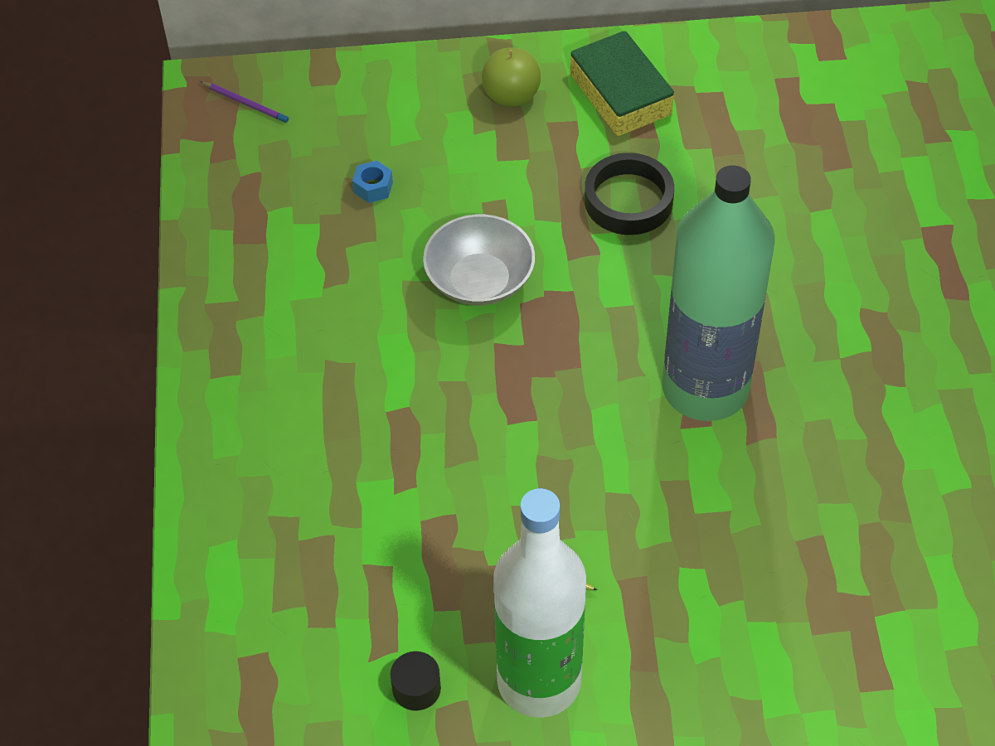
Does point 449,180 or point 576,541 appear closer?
point 576,541

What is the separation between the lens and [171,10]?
2.21 metres

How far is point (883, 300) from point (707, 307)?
0.31 m

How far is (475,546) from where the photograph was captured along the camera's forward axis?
1737mm

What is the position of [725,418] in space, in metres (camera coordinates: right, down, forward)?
(0.225, 0.045, 1.816)

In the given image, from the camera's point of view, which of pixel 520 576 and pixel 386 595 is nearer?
pixel 520 576

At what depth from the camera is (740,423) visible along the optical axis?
5.948 feet

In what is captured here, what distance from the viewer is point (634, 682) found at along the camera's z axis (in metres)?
1.65

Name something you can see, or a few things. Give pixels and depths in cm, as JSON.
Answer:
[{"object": "bottle", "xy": [717, 300], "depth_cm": 165.7}]

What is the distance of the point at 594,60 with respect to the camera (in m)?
2.05

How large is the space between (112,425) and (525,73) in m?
0.96

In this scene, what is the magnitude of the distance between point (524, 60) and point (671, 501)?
1.819 feet

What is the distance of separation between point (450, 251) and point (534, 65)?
252 mm

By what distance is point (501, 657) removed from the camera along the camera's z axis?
1581mm

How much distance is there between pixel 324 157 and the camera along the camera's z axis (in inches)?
79.76

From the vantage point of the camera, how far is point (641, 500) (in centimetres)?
176.3

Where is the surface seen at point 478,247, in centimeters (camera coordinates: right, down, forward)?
(-2.1, -13.3, 193.8)
